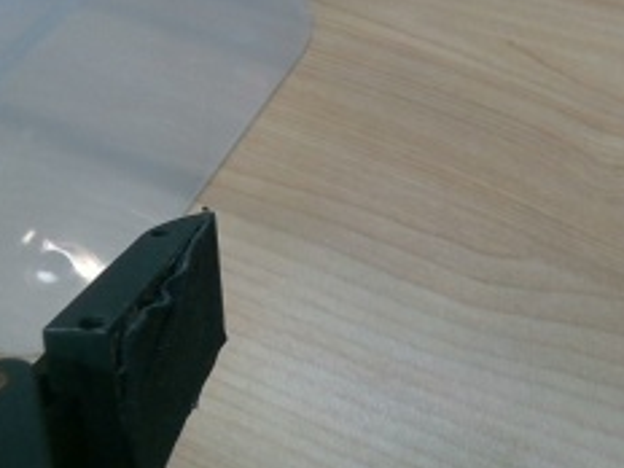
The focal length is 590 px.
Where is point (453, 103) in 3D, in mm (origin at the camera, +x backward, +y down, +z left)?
(-218, -50, -54)

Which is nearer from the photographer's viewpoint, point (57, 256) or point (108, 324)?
point (108, 324)

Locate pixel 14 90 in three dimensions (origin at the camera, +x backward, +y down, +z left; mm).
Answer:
(-239, -56, 115)

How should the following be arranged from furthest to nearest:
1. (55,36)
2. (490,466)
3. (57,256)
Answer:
(55,36)
(57,256)
(490,466)

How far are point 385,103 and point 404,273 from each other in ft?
0.236

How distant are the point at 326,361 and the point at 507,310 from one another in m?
0.057

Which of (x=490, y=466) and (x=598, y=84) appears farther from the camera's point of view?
(x=598, y=84)

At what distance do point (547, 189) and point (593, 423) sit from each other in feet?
0.257

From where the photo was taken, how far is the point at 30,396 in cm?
6.5

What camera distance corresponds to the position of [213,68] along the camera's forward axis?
0.771 ft

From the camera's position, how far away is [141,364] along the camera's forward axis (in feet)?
0.238

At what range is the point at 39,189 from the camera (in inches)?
8.38

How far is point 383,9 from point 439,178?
0.301 feet

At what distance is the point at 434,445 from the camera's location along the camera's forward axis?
0.159 m

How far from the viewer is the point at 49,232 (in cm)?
20.3

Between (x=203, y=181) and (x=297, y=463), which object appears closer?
(x=297, y=463)

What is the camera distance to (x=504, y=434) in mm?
158

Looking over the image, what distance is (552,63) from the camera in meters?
0.223

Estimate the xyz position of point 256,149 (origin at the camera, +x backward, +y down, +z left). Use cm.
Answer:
(-21.5, -3.1, 1.9)

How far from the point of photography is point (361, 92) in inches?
8.82

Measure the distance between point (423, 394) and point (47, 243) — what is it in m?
0.130

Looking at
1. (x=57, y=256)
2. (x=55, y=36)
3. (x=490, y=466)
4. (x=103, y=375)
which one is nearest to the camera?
(x=103, y=375)

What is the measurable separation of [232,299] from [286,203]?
0.125ft
